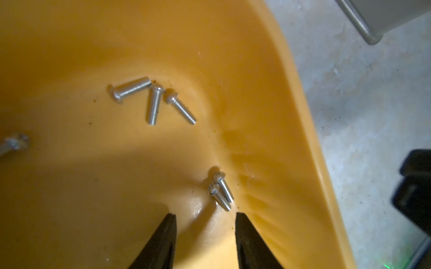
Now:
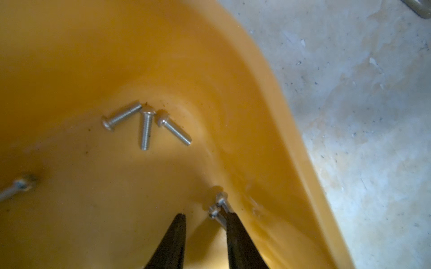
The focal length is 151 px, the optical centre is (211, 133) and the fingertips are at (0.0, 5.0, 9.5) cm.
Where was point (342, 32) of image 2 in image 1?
[316, 44]
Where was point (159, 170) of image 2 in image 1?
[164, 146]
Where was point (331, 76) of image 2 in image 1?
[307, 78]
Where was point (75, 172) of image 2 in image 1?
[78, 141]
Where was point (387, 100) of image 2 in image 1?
[344, 103]
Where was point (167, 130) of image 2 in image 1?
[173, 108]
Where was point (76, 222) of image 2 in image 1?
[76, 194]
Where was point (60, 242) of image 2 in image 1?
[56, 214]
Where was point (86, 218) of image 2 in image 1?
[86, 190]
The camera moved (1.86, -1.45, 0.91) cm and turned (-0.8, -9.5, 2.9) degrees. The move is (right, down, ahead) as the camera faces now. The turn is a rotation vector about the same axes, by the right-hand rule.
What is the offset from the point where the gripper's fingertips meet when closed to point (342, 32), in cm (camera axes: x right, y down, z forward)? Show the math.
Same point in image 1: (316, 44)
Lens distortion: small
Corrected for the turn = (316, 44) rotated by (0.8, 9.5, -2.9) degrees = (354, 21)
Disparity in x = 354 - 342 = 12 px
Pixels from centre = 354 - 211 = 143 px
Depth = (focal length * move right - pixels from centre * move ahead) / disparity = (151 * 1.86 - 143 * 0.91) / 12 = (280.86 - 130.13) / 12 = 150.73 / 12 = 12.6 cm
Right of the camera ~ 10.9 cm
Down from the camera ~ -8.0 cm
Offset = (right, down, depth) - fingertips = (10.9, -8.0, 12.6) - (0.0, 5.0, 9.5) = (10.9, -13.0, 3.1) cm
Would closing now pinch that exact spot? no
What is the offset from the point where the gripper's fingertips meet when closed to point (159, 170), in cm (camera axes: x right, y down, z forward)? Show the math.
Same point in image 1: (164, 146)
Lens distortion: small
Corrected for the turn = (164, 146) rotated by (0.8, 9.5, -2.9) degrees = (191, 145)
Disparity in x = 191 - 159 = 32 px
Pixels from centre = 191 - 211 = -20 px
Depth = (focal length * move right - pixels from centre * move ahead) / disparity = (151 * 1.86 - (-20) * 0.91) / 32 = (280.86 - (-18.2)) / 32 = 299.06 / 32 = 9.3 cm
Right of the camera ~ -3.2 cm
Down from the camera ~ 2.1 cm
Offset = (right, down, depth) - fingertips = (-3.2, 2.1, 9.3) - (0.0, 5.0, 9.5) = (-3.2, -2.9, -0.2) cm
Would closing now pinch that exact spot? no
